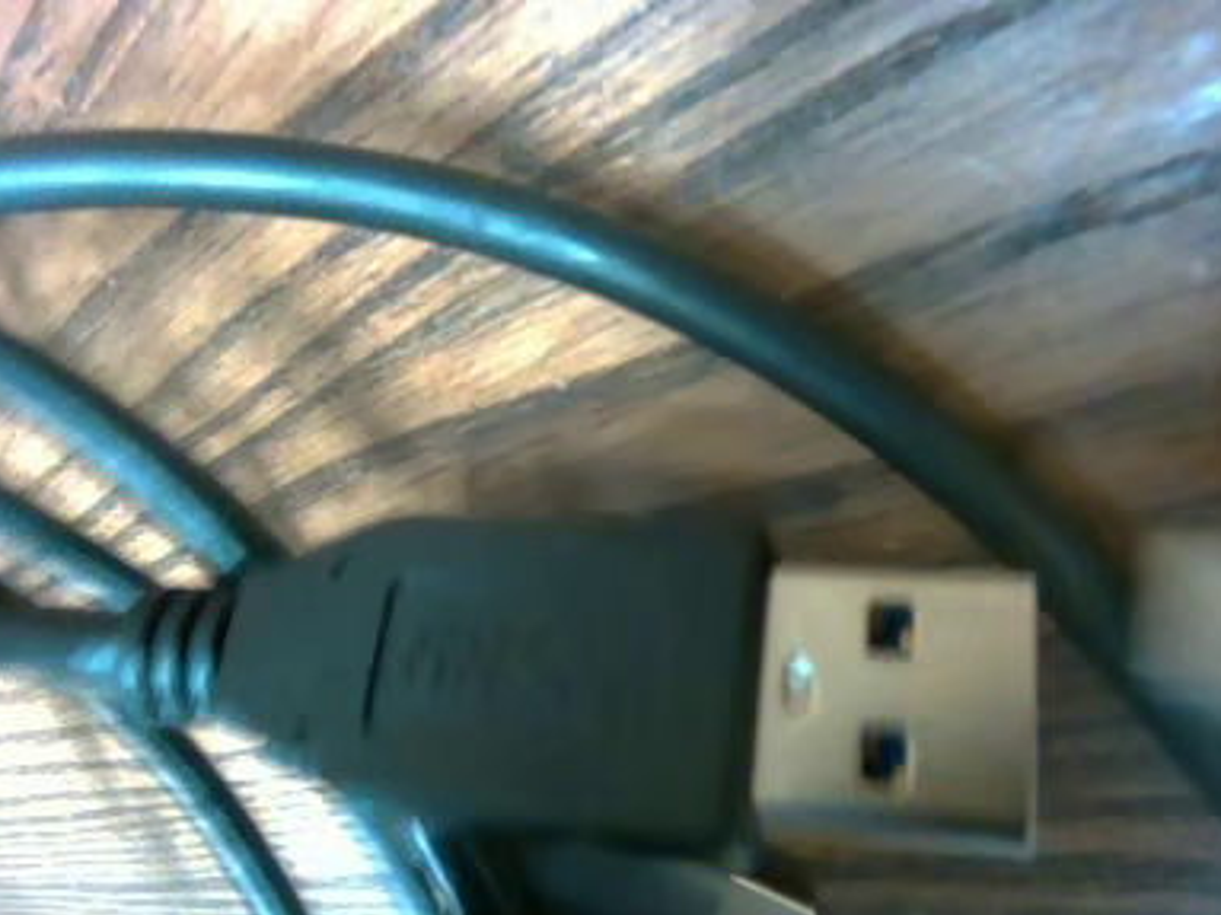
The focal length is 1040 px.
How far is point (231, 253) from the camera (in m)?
0.077
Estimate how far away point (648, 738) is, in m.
0.062
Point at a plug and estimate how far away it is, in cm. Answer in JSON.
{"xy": [900, 648], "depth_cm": 5.8}
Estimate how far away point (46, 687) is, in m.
0.136
